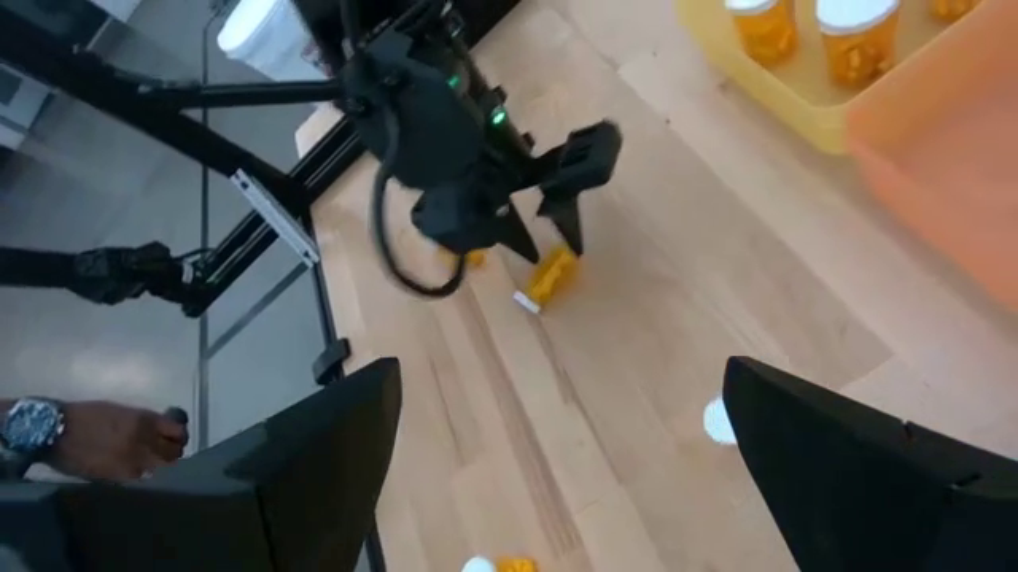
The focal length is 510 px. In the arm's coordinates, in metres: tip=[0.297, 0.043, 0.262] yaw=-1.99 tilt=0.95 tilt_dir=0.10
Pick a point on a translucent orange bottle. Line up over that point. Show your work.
Translucent orange bottle: at (757, 30)
Spot straight below the gripper: (782, 470)
Error right in the picture ≈ 0.051 m (measured in the arm's xy plane; from this camera angle, the point appears left of the landing spot)
Error up in the picture ≈ 0.305 m
Picture right, in the arm's axes = (cos(yaw), sin(yaw)) = (cos(-1.99), sin(-1.99)) = (-0.407, -0.913)
Picture up, in the arm's axes = (-sin(yaw), cos(yaw)) = (0.913, -0.407)
Move = error right × picture right + error up × picture up = 0.051 × (-0.407, -0.913) + 0.305 × (0.913, -0.407) = (0.258, -0.171) m
Goal = tip + move = (0.297, 0.043) + (0.258, -0.171) = (0.555, -0.128) m
Length of the move = √(0.258² + (-0.171)²) = 0.310 m
Lined up before the move (within 0.02 m)? 0.310 ≥ 0.02, so no
